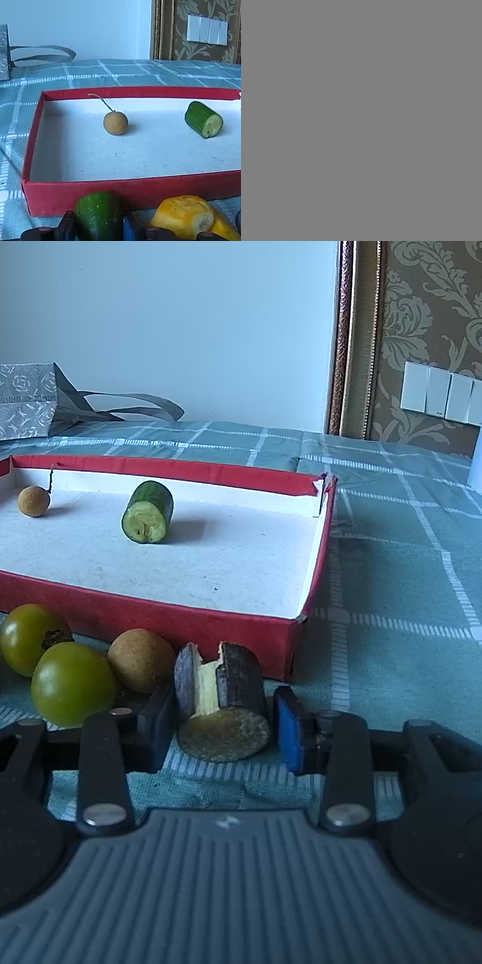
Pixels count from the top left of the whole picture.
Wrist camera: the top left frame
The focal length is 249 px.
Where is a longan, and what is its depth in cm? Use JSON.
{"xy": [116, 123], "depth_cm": 26.2}
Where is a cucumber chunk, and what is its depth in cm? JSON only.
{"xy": [204, 119], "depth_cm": 26.4}
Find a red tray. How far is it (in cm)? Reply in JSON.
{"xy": [167, 188], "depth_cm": 16.9}
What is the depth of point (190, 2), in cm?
64.3
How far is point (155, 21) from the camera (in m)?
0.650
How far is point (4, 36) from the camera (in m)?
0.420
